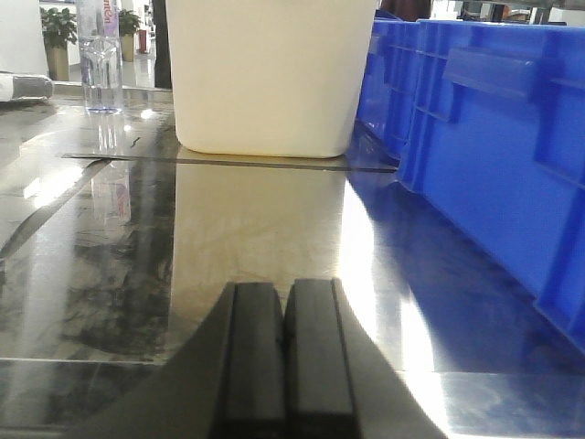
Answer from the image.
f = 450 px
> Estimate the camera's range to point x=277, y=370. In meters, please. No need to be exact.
Roughly 0.08 meters
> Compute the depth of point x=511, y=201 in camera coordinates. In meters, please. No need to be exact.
Roughly 0.31 meters
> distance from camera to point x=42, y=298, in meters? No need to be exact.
Roughly 0.26 meters
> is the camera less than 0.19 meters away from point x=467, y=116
No
